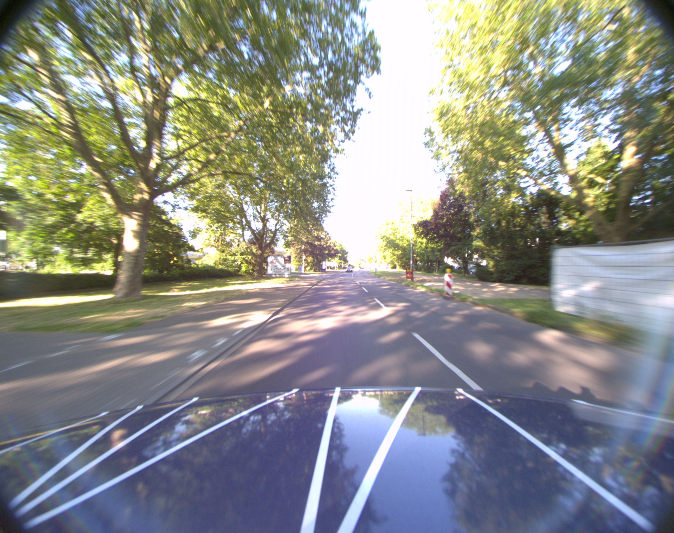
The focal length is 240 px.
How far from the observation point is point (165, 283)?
826 inches

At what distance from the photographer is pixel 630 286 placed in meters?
4.83

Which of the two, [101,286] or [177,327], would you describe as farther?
[101,286]

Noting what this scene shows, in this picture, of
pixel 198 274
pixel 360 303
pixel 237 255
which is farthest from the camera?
pixel 237 255

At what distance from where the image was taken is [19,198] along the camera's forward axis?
11533mm

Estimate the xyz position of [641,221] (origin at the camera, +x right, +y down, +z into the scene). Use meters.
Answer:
(15.99, -2.52, 12.49)

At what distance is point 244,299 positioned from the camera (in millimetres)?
11602

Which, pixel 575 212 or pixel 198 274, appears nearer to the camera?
pixel 575 212

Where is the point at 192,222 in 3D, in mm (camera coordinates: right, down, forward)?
(-21131, -6798, 34286)

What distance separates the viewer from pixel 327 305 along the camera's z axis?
1025cm

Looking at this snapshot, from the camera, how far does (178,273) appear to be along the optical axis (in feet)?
75.3

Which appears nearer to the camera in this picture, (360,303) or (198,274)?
(360,303)

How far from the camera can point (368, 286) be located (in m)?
16.0

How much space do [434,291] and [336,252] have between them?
5565cm

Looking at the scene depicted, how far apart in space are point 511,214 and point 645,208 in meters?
9.05

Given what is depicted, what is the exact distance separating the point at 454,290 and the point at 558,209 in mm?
16216

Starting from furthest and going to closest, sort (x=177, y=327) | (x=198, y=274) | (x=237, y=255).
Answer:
(x=237, y=255) > (x=198, y=274) > (x=177, y=327)

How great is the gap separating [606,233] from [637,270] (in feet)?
38.6

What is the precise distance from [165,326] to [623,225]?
818 inches

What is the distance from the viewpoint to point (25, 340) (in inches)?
211

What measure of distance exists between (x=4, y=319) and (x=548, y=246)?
27863 millimetres

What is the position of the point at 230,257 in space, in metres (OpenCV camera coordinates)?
(-15.11, -1.68, 33.25)

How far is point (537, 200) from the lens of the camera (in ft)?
63.9
